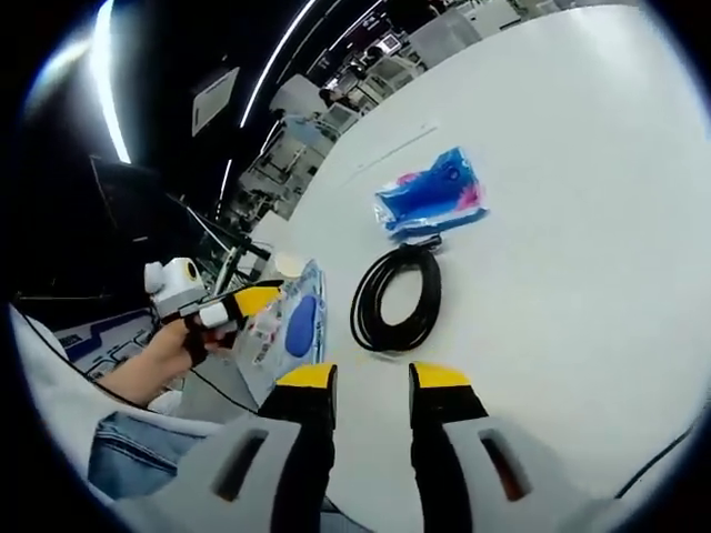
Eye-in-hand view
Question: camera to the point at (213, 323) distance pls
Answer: around 9 in

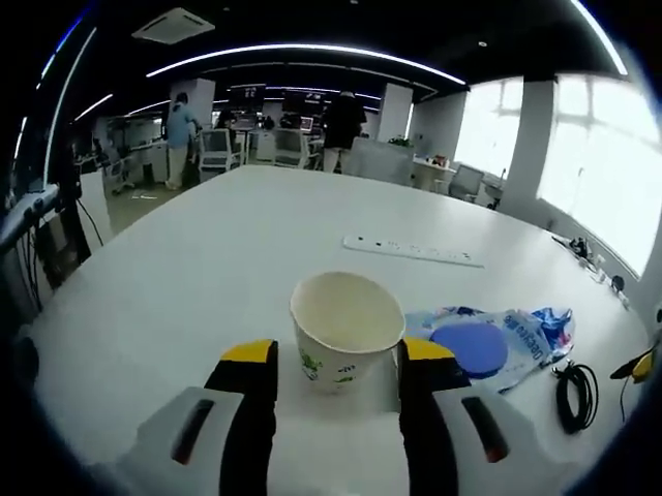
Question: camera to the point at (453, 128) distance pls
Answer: around 144 in

